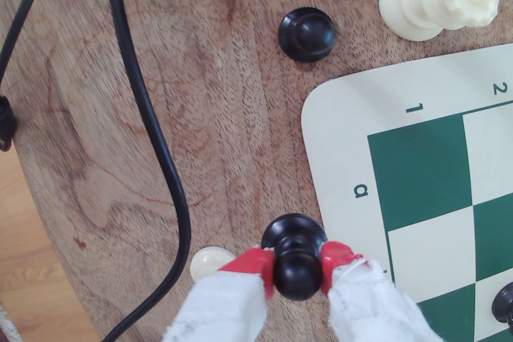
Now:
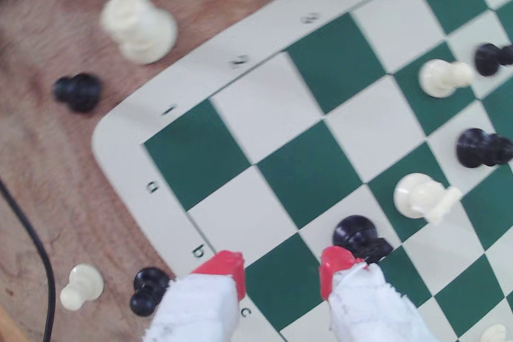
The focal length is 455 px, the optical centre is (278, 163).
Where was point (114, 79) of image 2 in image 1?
[357, 37]
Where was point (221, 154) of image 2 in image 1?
[447, 182]
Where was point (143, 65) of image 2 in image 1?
[398, 38]
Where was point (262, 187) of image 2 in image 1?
[468, 231]
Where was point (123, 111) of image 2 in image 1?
[358, 85]
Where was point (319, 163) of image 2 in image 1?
out of view
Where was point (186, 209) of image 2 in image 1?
[387, 230]
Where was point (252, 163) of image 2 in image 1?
[472, 204]
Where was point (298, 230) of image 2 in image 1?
[475, 282]
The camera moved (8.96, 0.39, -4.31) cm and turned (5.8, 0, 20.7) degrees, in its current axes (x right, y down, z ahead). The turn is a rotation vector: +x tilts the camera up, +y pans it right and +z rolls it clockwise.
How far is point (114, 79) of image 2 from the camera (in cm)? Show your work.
Same point in image 1: (357, 37)
Lens distortion: too large to triangulate
Depth: about 19.5 cm
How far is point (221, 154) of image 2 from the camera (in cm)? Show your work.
Same point in image 1: (447, 182)
Lens distortion: too large to triangulate
Depth: about 20.1 cm
